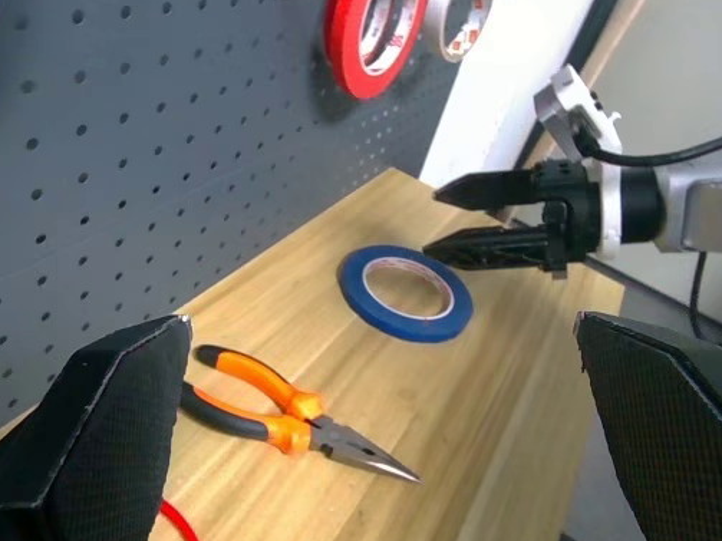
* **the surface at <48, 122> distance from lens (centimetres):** 22.7
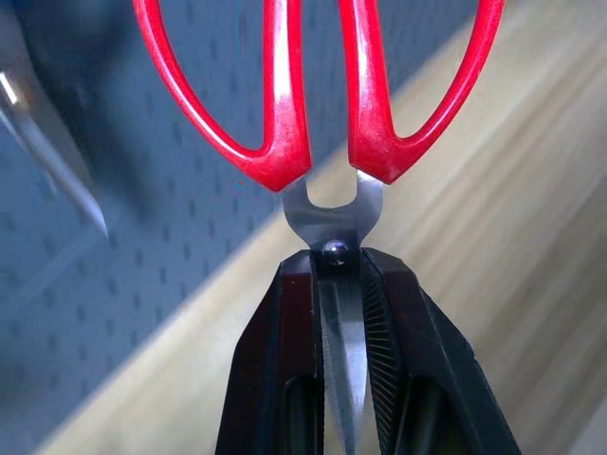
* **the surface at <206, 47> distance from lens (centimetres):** 21.0
